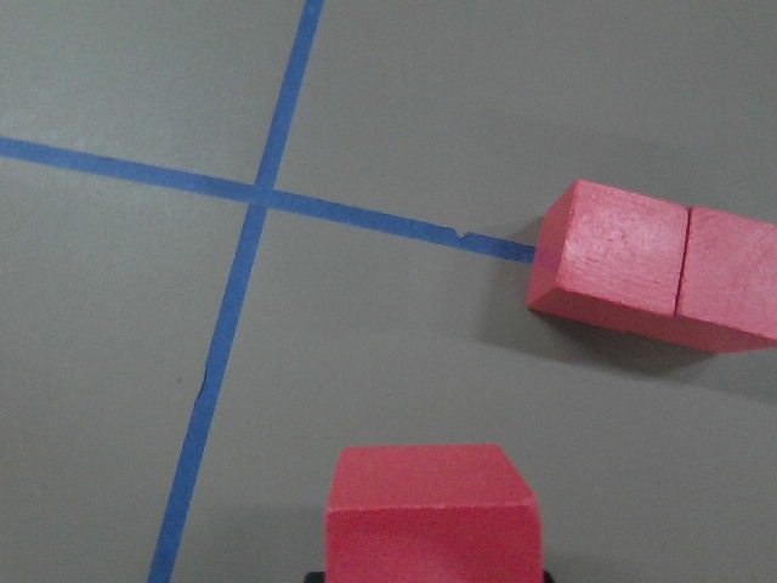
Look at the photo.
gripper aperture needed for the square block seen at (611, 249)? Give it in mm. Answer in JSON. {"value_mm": 62}
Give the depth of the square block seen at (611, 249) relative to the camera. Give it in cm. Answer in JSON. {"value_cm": 23.4}
